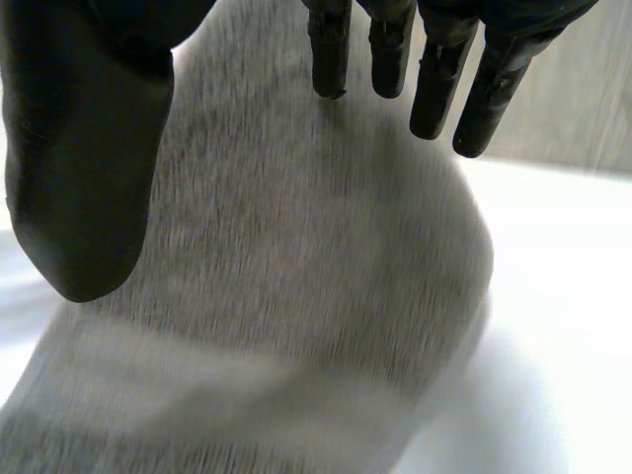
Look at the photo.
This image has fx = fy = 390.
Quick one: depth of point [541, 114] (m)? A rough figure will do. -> About 0.65 metres
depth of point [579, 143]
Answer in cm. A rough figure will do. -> About 62 centimetres
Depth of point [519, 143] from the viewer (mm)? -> About 684 millimetres
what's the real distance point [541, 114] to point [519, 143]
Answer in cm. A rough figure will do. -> About 6 centimetres
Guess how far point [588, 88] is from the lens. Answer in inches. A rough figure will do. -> About 23 inches
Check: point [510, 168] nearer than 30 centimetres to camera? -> No
